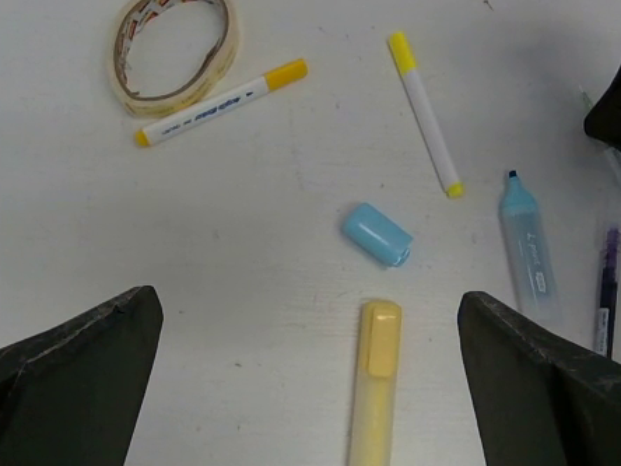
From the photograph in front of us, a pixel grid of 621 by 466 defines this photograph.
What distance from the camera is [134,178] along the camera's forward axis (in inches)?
13.99

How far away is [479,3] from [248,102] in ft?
0.613

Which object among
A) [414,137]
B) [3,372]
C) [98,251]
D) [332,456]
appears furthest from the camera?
[414,137]

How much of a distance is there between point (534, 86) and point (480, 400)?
320mm

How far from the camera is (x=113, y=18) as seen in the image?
1.251 feet

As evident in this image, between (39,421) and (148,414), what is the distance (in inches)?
9.75

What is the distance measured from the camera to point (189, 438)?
32.0 cm

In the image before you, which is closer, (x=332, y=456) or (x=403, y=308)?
(x=332, y=456)

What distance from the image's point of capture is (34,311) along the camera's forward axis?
33.3 centimetres

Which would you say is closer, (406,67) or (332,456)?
(332,456)

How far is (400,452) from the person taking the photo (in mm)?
323

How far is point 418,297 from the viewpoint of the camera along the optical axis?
1.135 ft

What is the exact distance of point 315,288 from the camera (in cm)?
34.4

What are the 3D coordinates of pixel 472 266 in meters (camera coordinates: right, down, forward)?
(0.105, 0.022, 0.353)

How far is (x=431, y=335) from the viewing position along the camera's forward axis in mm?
341

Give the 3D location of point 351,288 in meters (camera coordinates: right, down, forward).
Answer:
(0.026, 0.035, 0.345)

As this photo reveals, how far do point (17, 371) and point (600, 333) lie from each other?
346 mm

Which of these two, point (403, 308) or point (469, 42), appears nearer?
point (403, 308)

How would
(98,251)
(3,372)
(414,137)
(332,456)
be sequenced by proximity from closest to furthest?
1. (3,372)
2. (332,456)
3. (98,251)
4. (414,137)

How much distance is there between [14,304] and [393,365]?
0.756 feet

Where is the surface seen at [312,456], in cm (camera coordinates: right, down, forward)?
(0.1, 13.2, 32.0)

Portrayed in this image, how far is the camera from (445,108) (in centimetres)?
37.9

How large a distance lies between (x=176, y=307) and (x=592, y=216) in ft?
0.917
